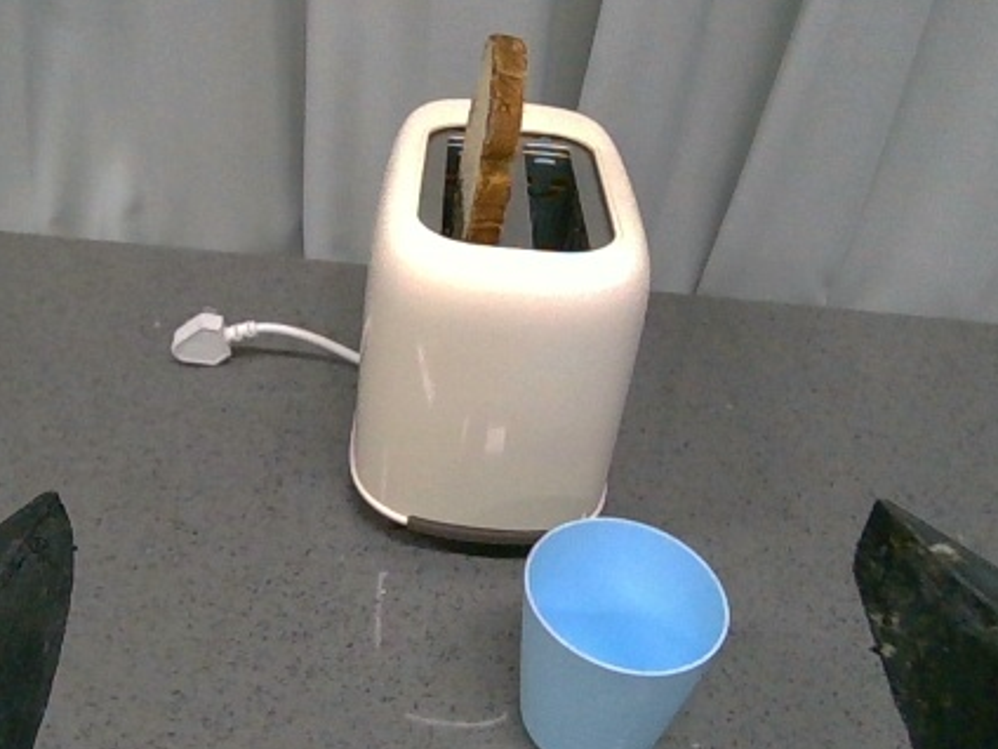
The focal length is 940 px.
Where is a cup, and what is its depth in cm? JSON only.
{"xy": [624, 608], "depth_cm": 41.0}
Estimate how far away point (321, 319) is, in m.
0.674
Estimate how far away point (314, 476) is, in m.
0.532
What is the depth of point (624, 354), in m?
0.433
